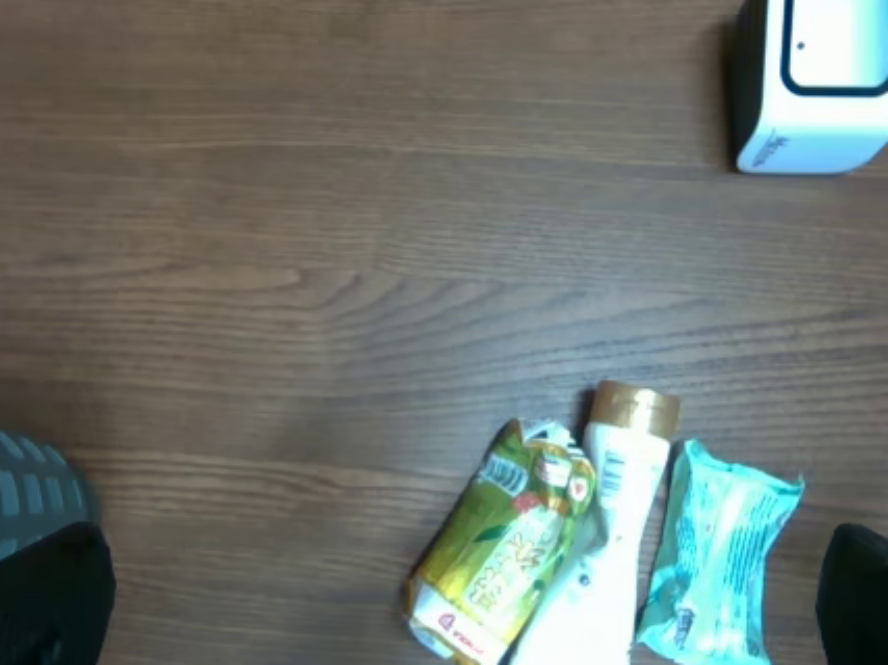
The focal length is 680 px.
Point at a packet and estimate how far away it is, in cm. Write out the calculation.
Pixel: (481, 578)
Opposite edges: (436, 651), (569, 435)
Size in the image = sqrt((569 - 436)^2 + (651 - 435)^2) = 254 px
Physical size ≈ 13.6 cm
Depth = focal length * physical size / size in the image = 680 * 13.6 / 254 = 36.4 cm
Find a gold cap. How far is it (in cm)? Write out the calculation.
Pixel: (639, 408)
Opposite edges: (596, 398), (676, 419)
Size in the image = sqrt((676 - 596)^2 + (419 - 398)^2) = 83 px
Physical size ≈ 4.7 cm
Depth = focal length * physical size / size in the image = 680 * 4.7 / 83 = 38.5 cm
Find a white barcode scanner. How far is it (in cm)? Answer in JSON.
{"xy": [822, 40], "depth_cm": 40.2}
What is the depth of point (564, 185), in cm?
45.7
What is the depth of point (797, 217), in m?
0.456
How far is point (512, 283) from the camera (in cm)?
44.2
